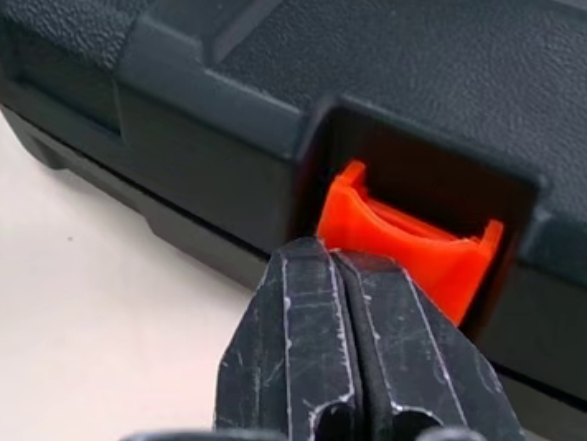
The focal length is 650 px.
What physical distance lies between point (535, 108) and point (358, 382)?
2.64 inches

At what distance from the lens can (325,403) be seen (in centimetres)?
6.0

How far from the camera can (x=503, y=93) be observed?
11.2 cm

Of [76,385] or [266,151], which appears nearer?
[266,151]

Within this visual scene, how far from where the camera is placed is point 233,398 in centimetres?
6.6

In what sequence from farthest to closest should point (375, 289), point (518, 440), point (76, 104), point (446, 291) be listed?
1. point (76, 104)
2. point (446, 291)
3. point (375, 289)
4. point (518, 440)

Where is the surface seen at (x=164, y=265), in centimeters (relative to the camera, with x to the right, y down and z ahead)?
(-3.2, 1.1, 16.2)

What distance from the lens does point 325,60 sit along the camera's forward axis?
0.116 m

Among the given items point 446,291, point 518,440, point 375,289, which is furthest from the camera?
point 446,291

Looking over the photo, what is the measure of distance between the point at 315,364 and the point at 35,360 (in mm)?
104

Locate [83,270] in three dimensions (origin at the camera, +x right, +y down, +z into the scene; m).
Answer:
(-0.052, 0.012, 0.161)

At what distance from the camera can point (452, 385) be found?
65 millimetres

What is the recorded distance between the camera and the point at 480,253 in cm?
10.2

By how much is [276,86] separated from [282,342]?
0.186ft

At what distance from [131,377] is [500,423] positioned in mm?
102

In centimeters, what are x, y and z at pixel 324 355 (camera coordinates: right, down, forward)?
(0.3, 1.4, 6.6)

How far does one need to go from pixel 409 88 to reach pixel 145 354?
84mm

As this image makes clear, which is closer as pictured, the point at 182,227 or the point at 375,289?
the point at 375,289

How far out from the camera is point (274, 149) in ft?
0.362

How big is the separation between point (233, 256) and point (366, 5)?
0.058 metres

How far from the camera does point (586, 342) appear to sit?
104mm

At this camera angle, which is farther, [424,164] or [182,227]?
[182,227]

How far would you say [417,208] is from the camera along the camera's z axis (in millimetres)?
113
